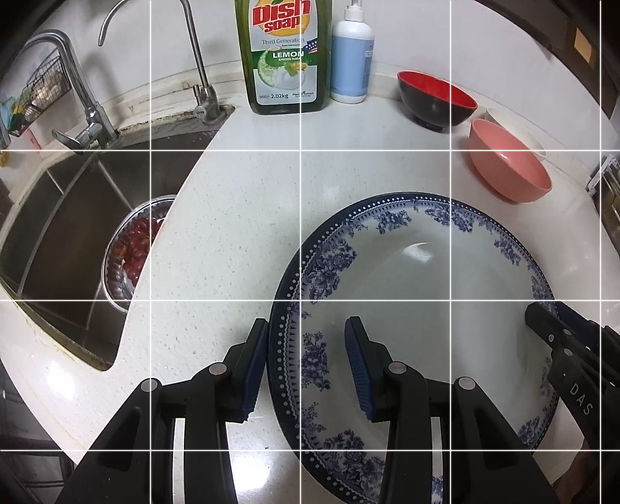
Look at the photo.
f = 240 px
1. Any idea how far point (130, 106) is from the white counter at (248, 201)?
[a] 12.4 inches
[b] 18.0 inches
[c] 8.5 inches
b
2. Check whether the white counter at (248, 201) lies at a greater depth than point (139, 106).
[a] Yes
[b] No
b
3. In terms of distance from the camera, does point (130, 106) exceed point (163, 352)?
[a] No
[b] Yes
b
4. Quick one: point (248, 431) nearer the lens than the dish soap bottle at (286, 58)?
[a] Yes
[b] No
a
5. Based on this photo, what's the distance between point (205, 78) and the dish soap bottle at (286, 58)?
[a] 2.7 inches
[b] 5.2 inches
b
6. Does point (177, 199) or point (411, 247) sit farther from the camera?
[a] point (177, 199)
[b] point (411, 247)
a
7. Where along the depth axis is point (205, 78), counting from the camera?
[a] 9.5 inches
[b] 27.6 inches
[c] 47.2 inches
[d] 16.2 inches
a
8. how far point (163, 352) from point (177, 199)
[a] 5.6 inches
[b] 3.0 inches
a
